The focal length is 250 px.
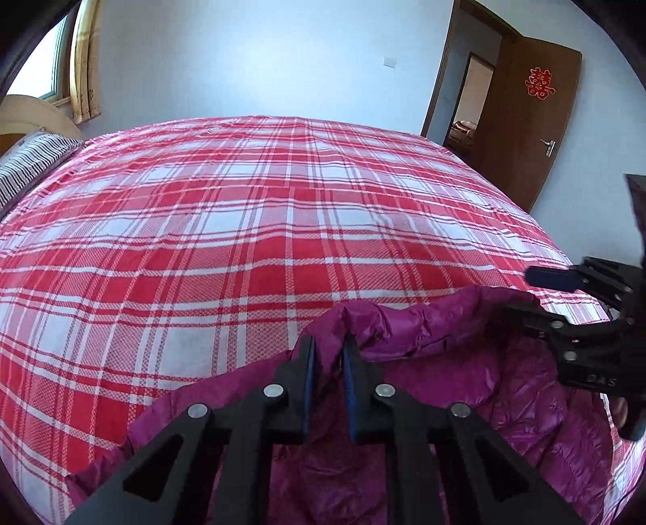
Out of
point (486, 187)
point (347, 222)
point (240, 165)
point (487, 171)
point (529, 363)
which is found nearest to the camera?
point (529, 363)

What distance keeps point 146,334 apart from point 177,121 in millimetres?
1017

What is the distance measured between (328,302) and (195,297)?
112 millimetres

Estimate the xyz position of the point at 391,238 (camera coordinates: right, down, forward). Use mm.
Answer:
(80, -47, 287)

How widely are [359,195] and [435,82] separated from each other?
1971 millimetres

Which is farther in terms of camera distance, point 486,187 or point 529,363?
point 486,187

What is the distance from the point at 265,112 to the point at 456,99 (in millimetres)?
3104

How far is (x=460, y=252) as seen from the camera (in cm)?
29.8

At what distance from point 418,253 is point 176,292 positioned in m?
0.26

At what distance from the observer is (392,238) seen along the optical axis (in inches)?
11.28

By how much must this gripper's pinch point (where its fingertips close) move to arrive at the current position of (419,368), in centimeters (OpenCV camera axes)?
(6.3, 2.6, 1.9)

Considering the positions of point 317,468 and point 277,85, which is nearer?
point 317,468

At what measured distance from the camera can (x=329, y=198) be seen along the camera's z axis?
1.098 ft

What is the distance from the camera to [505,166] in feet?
5.27

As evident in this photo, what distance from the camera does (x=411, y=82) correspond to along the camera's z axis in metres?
1.40

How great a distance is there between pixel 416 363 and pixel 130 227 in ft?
1.12

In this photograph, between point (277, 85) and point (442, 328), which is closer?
point (442, 328)

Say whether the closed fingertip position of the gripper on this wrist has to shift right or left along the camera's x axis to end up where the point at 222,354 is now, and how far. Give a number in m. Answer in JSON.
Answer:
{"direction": "left", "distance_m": 0.072}

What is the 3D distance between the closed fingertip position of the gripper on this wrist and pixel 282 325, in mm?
61

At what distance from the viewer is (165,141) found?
0.51m

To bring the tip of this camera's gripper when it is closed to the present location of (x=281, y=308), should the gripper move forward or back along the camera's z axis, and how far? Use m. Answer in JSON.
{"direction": "forward", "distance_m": 0.063}

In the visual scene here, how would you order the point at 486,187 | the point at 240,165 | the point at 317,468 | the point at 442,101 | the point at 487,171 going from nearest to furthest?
1. the point at 317,468
2. the point at 240,165
3. the point at 486,187
4. the point at 487,171
5. the point at 442,101

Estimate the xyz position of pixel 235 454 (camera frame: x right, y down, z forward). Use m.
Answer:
(-0.023, 0.046, 0.049)

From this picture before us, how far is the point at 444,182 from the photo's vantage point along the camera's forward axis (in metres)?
0.50

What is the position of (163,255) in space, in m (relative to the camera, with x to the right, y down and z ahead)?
(-0.166, -0.023, 0.214)

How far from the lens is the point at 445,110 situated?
9.171ft

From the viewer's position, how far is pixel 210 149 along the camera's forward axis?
0.45 metres
